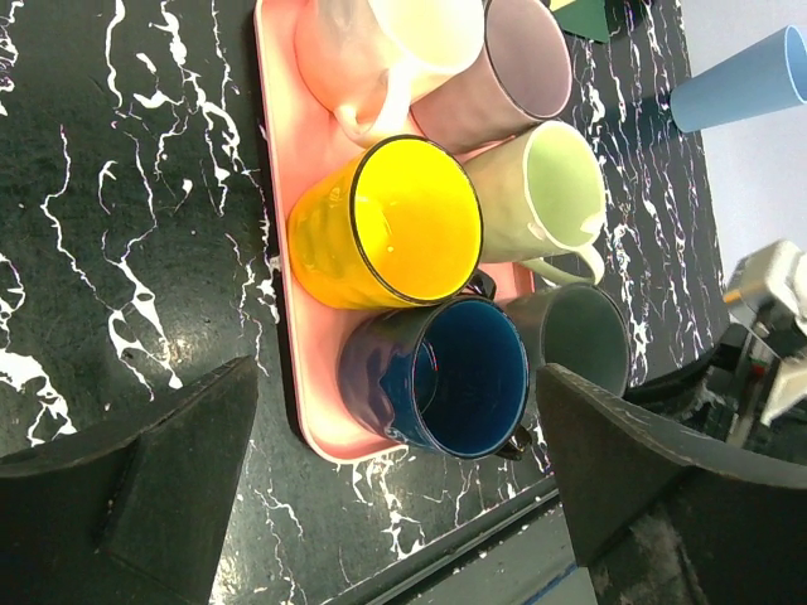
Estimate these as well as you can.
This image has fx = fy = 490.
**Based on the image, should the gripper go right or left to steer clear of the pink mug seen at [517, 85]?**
left

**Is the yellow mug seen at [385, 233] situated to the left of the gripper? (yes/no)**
yes

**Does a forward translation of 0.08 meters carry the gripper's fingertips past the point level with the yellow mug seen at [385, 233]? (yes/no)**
no

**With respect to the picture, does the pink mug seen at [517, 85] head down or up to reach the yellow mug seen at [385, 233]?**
down

